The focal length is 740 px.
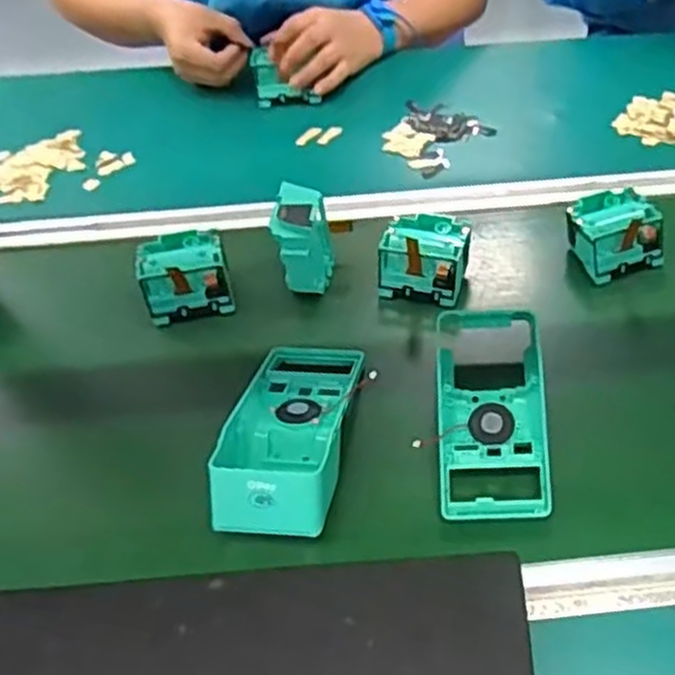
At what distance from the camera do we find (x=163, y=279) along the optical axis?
2.332 feet

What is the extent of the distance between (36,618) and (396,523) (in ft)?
0.793

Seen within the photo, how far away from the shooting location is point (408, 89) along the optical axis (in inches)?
37.94

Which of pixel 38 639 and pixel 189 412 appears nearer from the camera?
pixel 38 639

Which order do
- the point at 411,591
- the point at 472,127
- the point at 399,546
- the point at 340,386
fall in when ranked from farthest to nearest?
1. the point at 472,127
2. the point at 340,386
3. the point at 399,546
4. the point at 411,591

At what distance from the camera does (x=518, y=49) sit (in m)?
1.061

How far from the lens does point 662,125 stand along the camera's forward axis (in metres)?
0.826

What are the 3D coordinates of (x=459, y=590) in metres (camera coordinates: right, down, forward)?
(0.078, 0.162, 0.448)

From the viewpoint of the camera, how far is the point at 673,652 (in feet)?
1.370

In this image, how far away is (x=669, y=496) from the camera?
50.0 cm

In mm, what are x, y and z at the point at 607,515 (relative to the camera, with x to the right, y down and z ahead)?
(195, 128, 499)

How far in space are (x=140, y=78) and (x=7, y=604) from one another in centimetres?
68.0

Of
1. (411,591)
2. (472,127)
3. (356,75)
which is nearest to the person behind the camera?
(411,591)

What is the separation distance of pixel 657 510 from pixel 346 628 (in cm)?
24.0

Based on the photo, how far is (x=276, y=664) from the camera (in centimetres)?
43.4

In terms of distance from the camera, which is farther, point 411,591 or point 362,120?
point 362,120

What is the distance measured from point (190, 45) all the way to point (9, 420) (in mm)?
477

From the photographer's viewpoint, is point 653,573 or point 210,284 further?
point 210,284

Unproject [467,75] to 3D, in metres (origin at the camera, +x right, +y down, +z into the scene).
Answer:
(0.171, -0.313, 0.992)

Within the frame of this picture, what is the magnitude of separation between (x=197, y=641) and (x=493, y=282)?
0.415m

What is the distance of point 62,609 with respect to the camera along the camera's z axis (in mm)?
487

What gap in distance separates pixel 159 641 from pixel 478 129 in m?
0.650

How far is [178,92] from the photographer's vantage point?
979mm
